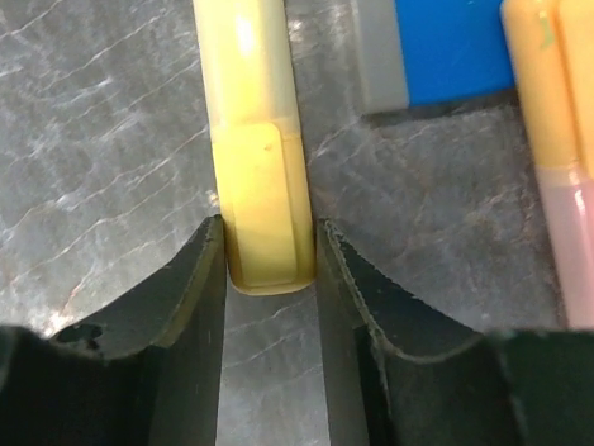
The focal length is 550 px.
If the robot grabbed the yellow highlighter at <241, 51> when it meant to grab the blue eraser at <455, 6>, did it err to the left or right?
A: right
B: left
B: left
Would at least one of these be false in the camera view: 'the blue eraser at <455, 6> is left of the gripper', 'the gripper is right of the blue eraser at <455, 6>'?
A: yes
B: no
A: yes
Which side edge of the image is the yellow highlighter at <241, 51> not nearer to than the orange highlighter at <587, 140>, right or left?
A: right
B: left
A: right
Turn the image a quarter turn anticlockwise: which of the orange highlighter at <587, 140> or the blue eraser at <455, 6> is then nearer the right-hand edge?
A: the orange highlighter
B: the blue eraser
A: the orange highlighter
